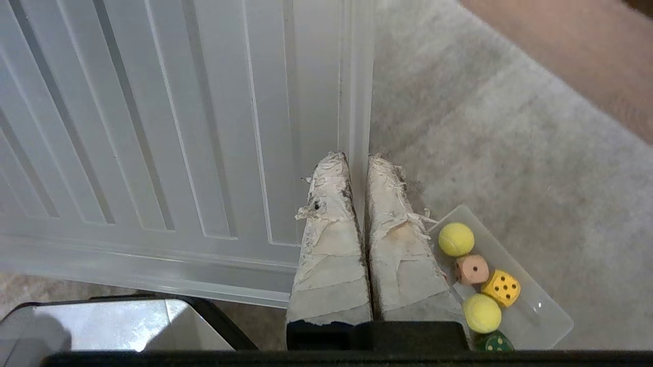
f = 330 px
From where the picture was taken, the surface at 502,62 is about 80 cm away.
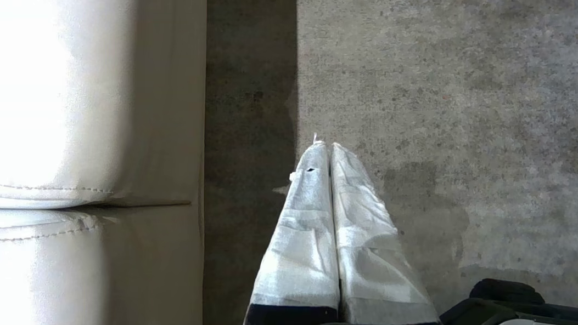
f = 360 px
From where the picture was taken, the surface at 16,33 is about 20 cm away.
